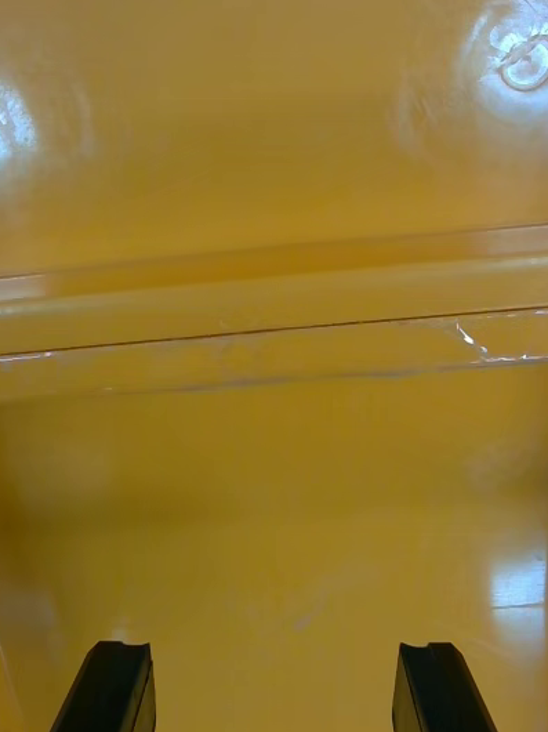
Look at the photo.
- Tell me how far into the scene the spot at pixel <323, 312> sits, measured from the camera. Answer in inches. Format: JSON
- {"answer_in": 6.1}
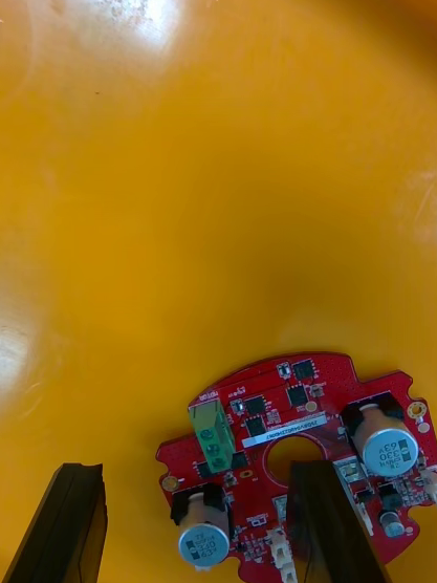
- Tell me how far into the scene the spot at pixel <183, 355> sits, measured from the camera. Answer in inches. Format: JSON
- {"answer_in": 5.1}
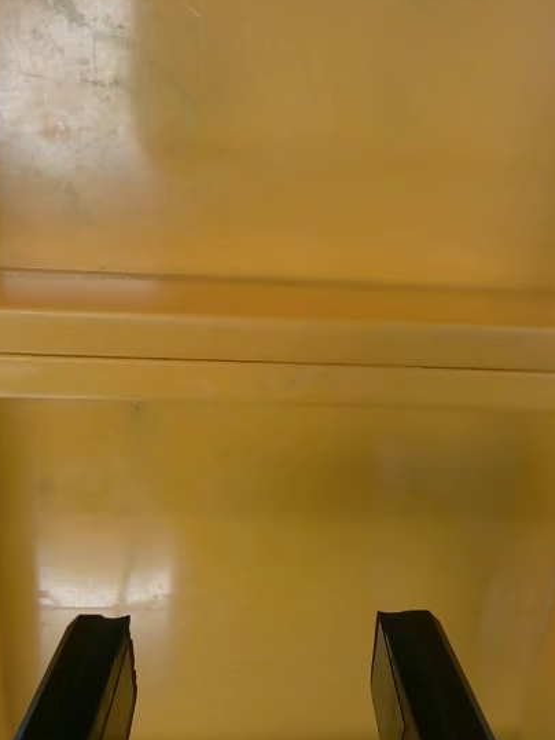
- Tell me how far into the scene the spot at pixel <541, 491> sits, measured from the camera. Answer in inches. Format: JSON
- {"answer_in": 10.9}
